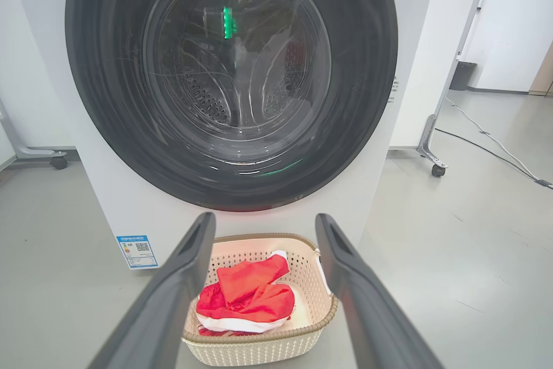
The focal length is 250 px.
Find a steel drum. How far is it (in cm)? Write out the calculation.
Position in the image: (198, 95)
Opposite edges: (161, 71), (329, 69)
Size in pixels = sqrt((329 - 161)^2 + (71 - 69)^2) = 168 px
Real size ≈ 27.5 cm
Depth = focal length * real size / size in pixels = 250 * 27.5 / 168 = 40.9 cm
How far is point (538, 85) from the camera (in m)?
2.786
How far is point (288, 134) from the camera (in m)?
0.483
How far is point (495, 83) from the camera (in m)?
2.787
